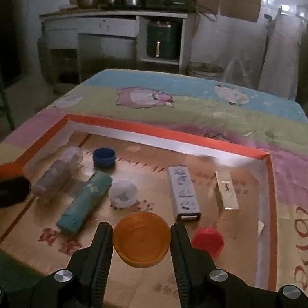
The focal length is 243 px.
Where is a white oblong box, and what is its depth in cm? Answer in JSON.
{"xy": [184, 194], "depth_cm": 25.0}
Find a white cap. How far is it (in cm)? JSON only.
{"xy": [123, 194], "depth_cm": 25.2}
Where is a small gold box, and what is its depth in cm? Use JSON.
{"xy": [227, 191], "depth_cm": 25.0}
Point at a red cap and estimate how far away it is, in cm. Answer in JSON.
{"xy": [207, 240], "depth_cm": 21.0}
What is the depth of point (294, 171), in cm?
30.7
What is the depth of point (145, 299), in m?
0.180
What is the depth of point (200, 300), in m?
0.073
